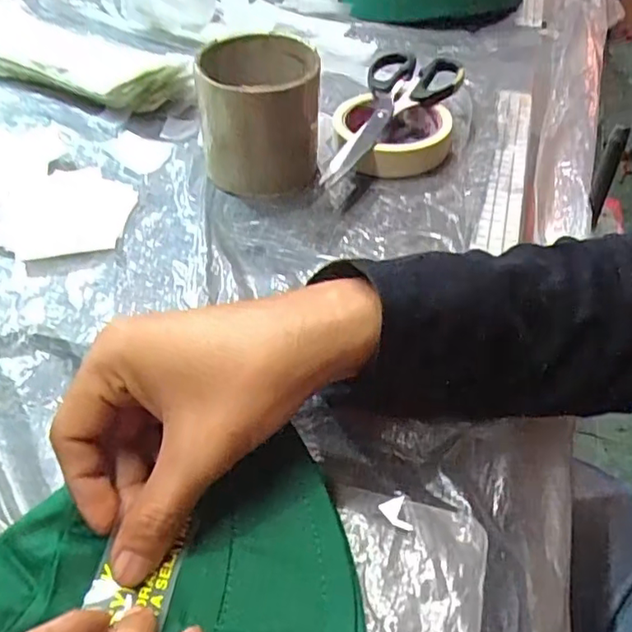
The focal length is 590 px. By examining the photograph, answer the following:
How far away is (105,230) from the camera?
1.376 ft

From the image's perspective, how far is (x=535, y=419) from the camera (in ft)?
1.018

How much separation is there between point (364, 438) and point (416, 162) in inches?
9.77

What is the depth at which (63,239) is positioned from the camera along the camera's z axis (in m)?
0.414

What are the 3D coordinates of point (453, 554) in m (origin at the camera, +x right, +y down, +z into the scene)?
(0.060, 0.104, 0.259)

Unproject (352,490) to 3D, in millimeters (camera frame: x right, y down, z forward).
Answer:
(18, 84, 282)

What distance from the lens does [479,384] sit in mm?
298

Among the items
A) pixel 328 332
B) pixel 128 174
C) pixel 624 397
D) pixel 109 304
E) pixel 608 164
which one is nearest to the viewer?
pixel 328 332

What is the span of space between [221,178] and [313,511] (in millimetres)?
276

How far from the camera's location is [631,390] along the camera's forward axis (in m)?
0.310

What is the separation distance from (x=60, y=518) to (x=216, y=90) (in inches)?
11.09

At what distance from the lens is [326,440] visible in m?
0.306

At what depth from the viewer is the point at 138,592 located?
24.5 cm

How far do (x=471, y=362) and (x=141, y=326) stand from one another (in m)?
0.158

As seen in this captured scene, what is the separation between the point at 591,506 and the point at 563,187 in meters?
0.255

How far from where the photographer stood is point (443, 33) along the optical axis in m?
0.653

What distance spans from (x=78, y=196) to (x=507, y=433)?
349 mm

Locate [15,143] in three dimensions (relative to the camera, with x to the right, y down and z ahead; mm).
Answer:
(-256, -147, 502)

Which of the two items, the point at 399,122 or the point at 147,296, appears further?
the point at 399,122

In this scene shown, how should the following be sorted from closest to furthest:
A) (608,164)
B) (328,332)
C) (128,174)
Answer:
1. (328,332)
2. (608,164)
3. (128,174)

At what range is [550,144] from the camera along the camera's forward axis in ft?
1.576

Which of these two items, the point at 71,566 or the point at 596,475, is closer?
the point at 71,566

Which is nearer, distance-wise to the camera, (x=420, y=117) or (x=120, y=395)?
(x=120, y=395)
